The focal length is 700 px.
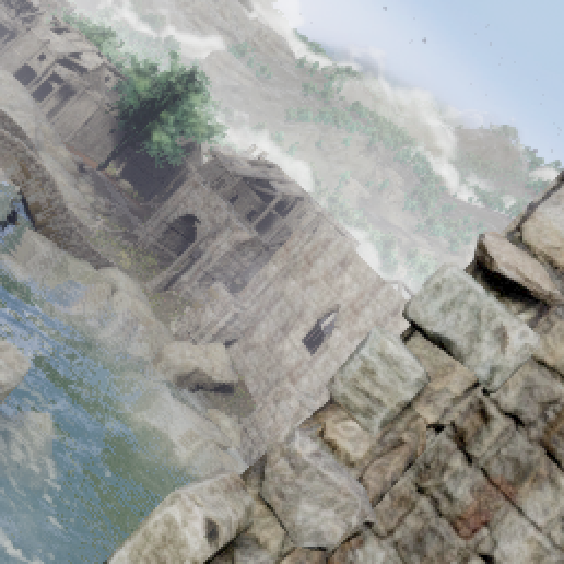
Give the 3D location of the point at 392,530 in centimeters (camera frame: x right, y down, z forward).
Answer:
(80, 172, 514)

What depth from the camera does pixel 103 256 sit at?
42.5 meters

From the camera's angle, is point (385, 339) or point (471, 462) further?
point (471, 462)

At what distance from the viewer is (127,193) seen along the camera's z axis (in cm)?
6430

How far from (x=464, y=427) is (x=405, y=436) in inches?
81.9

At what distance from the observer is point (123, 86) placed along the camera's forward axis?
64.9 m

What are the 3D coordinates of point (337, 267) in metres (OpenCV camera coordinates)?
(3.33, -1.01, 40.17)

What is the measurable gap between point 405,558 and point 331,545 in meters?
2.73

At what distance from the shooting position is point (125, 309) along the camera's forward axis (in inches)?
1563

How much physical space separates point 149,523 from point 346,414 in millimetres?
1076

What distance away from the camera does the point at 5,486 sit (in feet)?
72.5

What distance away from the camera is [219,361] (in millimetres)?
37375

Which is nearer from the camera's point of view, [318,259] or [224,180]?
[318,259]

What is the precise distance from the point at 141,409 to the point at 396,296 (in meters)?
14.1

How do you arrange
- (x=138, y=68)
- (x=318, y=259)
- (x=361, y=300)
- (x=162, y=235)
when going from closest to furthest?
(x=361, y=300) < (x=318, y=259) < (x=162, y=235) < (x=138, y=68)

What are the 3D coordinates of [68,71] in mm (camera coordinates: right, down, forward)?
(-22536, -22839, 74162)

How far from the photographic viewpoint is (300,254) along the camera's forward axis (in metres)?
42.2

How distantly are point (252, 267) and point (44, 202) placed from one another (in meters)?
24.3

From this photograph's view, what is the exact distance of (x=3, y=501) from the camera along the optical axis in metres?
21.4

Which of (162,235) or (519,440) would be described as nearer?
(519,440)

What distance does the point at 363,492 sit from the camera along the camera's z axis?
9.03 ft

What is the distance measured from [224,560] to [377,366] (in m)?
1.02

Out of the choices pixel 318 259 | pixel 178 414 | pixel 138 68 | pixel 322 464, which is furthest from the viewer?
pixel 138 68
